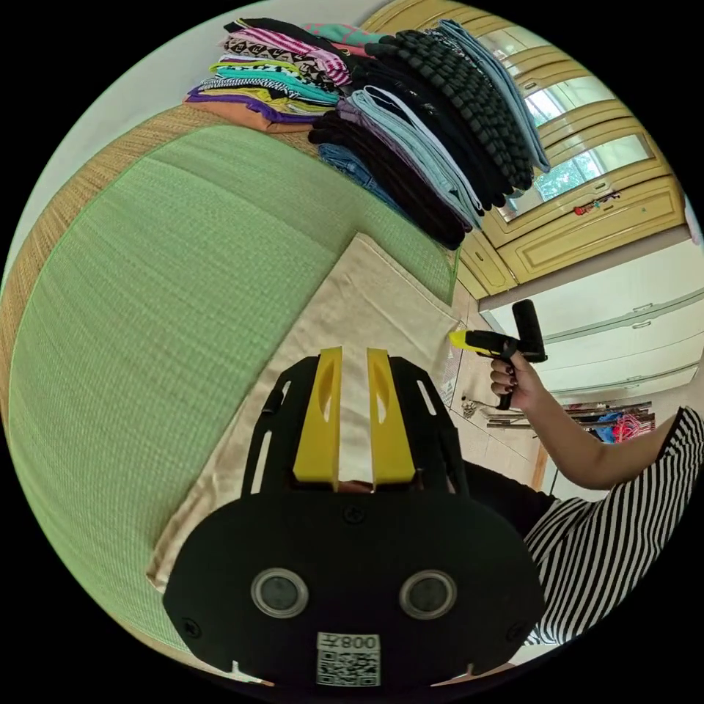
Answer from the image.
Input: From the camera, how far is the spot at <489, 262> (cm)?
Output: Around 129.1 cm
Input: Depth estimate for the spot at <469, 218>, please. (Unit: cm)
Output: Around 38.9 cm
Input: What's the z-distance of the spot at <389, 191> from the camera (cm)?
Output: Around 38.0 cm
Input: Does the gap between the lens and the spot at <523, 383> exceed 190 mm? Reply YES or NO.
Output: YES
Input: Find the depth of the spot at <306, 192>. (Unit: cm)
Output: Around 30.7 cm
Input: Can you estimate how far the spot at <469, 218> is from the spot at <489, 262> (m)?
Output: Around 1.230 m
